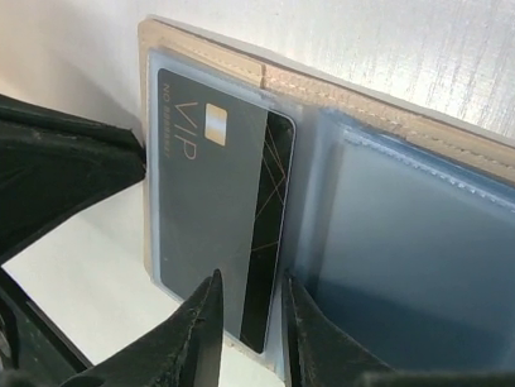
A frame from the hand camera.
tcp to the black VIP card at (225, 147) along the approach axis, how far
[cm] 3.1
